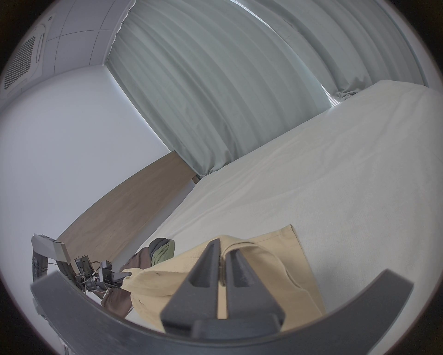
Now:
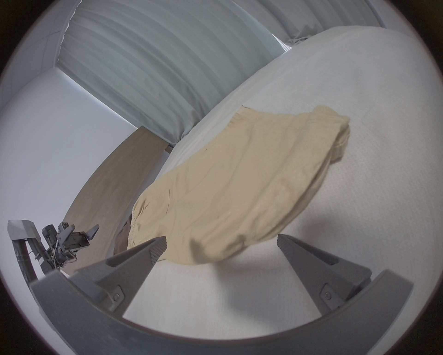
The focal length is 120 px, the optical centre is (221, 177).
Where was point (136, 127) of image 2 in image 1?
[169, 150]
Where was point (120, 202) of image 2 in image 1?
[135, 222]
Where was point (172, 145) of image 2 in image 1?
[198, 177]
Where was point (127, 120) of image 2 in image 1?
[161, 141]
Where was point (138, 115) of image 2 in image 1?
[173, 140]
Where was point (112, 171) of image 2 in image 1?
[135, 190]
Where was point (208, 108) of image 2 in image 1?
[242, 151]
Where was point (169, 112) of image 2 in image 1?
[203, 146]
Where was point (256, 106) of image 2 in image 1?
[298, 218]
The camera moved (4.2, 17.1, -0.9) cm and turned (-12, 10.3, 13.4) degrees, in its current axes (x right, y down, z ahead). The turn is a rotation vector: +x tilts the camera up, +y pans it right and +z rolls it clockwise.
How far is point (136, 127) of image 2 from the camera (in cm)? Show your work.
Match in image 1: (169, 150)
Lens distortion: too large to triangulate
Estimated depth ≈ 114.6 cm
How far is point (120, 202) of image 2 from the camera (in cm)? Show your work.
Match in image 1: (135, 222)
Lens distortion: too large to triangulate
Estimated depth ≈ 73.9 cm
